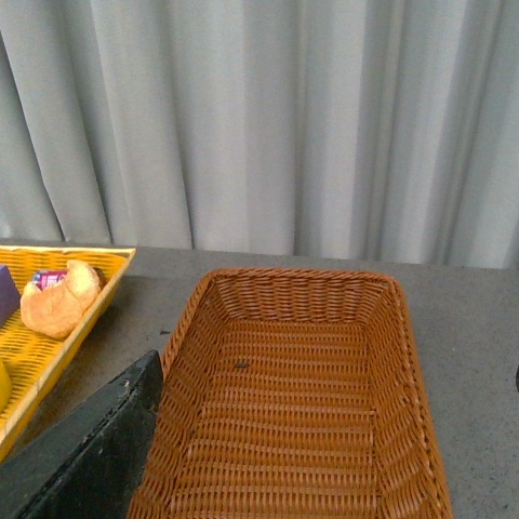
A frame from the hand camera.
Query: I need the distance between the fingertips and the brown basket at (393, 357).
Result: ~35.0 cm
